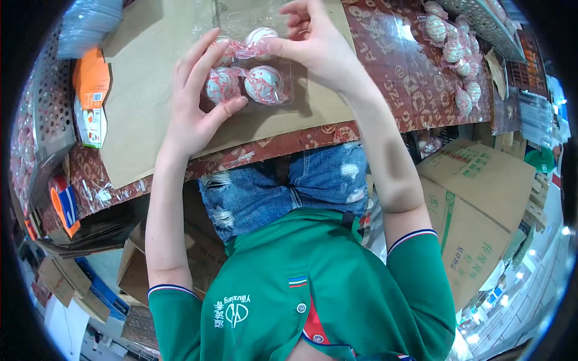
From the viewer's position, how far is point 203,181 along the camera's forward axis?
0.31 metres

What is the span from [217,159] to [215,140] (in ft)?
0.10

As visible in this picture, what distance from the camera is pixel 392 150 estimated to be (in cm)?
20.8

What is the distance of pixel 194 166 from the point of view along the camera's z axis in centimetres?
26.1

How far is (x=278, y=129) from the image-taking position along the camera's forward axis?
25.4cm

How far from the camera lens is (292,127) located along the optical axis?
255mm

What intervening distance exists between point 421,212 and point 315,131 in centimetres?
20.5

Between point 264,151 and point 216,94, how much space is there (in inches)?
4.66

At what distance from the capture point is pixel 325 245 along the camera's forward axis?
0.879 ft

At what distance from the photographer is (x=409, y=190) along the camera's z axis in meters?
0.23

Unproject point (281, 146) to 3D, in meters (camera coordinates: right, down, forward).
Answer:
(-0.017, -0.056, 0.269)

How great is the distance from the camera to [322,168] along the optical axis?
0.35m

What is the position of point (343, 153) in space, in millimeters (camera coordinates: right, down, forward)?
(88, -54, 312)

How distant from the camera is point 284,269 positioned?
22.2 cm

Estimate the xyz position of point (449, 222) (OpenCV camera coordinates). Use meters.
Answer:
(0.490, 0.117, 0.419)

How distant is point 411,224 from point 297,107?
0.778ft

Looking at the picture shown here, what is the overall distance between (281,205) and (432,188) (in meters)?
0.49
